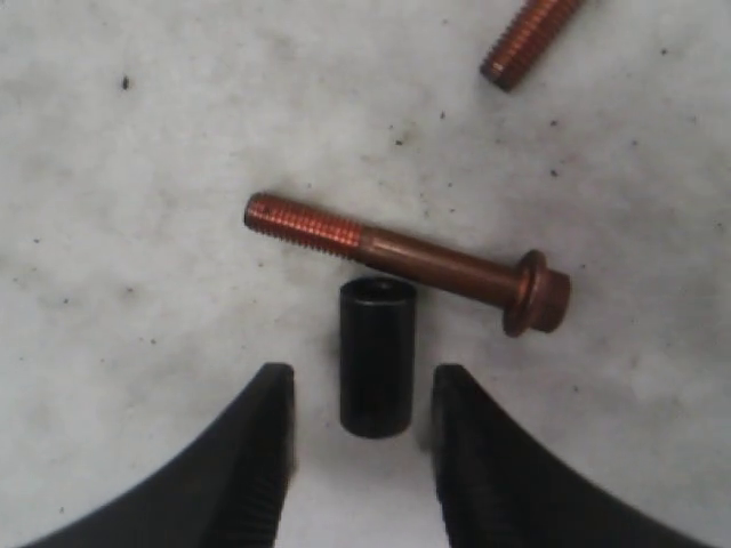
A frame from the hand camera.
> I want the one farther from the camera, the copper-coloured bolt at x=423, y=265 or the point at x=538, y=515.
copper-coloured bolt at x=423, y=265
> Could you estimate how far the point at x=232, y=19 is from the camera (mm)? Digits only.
120
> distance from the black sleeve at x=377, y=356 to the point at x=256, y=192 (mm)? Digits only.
47
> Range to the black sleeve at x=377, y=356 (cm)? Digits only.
12.6
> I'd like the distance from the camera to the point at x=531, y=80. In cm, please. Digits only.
12.3
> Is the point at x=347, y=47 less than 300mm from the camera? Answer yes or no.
yes
